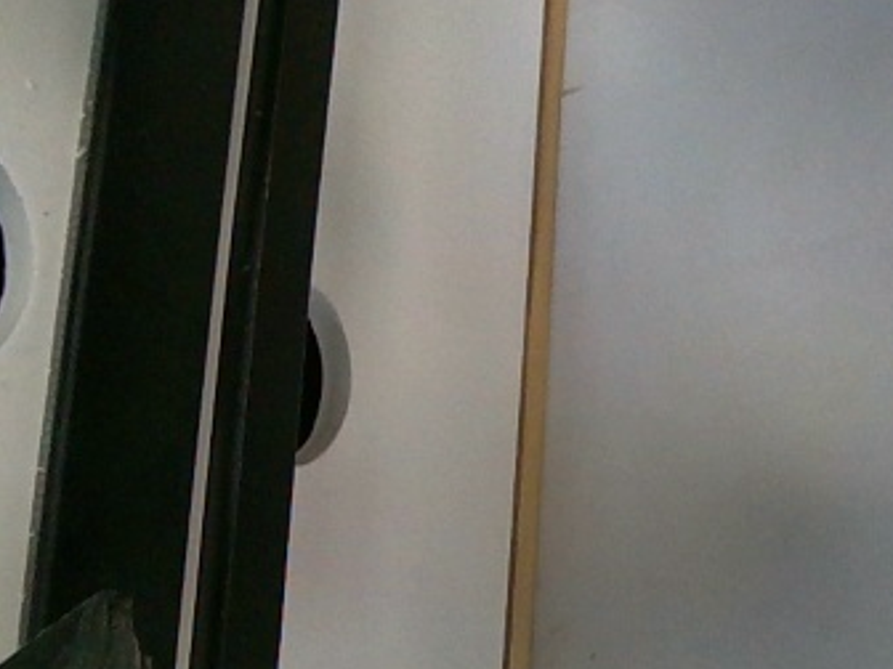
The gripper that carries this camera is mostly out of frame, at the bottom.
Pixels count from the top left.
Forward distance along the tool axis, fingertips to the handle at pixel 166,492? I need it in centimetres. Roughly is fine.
Roughly 6 cm
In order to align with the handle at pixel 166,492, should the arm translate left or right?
Left
